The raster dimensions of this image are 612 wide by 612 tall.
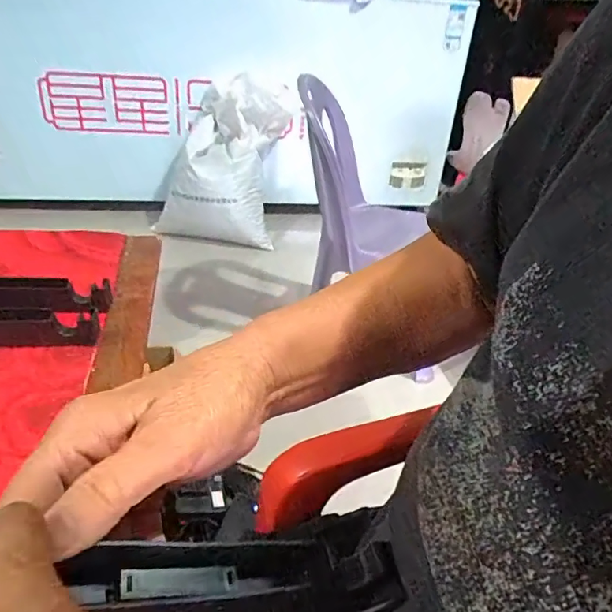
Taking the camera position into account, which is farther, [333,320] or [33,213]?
[33,213]

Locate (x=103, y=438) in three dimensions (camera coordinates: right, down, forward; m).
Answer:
(-0.080, 0.053, 0.200)

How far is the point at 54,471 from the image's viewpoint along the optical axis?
0.193 meters

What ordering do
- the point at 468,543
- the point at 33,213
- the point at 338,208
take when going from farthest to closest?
the point at 33,213 > the point at 338,208 > the point at 468,543

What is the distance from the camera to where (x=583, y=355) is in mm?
172

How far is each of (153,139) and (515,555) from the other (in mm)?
1930

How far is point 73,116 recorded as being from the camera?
66.57 inches

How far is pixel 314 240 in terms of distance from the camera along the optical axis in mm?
2103

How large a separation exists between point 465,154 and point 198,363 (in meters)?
1.999

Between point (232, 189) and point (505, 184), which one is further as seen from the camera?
point (232, 189)

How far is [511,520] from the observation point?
16.4 cm

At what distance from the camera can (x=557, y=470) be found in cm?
16.2

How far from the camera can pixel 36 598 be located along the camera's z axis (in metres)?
0.123

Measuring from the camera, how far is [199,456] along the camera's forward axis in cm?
19.8

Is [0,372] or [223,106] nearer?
[0,372]

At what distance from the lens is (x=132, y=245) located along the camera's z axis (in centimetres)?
67.3

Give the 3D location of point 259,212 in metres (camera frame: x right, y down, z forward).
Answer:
(-0.166, -0.330, 1.780)

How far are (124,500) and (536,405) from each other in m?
0.151

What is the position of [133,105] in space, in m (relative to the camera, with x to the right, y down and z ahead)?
(-0.587, -0.684, 1.719)

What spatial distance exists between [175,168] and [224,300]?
1.536 ft

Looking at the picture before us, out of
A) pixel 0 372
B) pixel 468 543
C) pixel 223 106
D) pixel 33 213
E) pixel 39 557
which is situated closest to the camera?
pixel 39 557

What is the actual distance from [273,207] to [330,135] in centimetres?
72.3

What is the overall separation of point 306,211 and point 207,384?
6.253 feet
